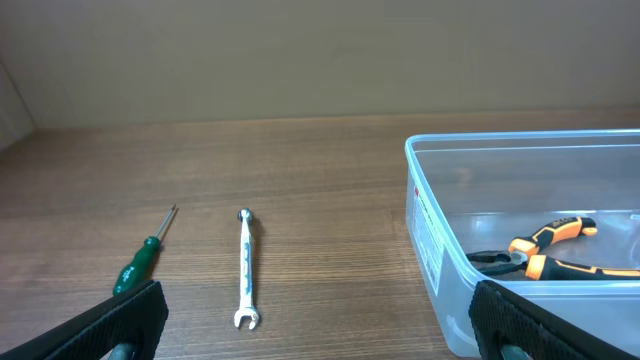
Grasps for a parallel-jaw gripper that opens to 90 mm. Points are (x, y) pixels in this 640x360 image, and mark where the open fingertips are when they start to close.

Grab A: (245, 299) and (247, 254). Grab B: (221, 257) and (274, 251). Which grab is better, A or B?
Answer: B

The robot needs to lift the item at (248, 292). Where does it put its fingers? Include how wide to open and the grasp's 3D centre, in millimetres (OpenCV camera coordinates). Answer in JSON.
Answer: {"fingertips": [[231, 265], [263, 260]], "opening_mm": 32, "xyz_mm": [-72, 80, 315]}

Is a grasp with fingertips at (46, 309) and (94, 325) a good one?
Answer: No

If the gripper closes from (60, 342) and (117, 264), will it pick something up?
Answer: No

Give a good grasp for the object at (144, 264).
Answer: [[121, 299], [162, 236]]

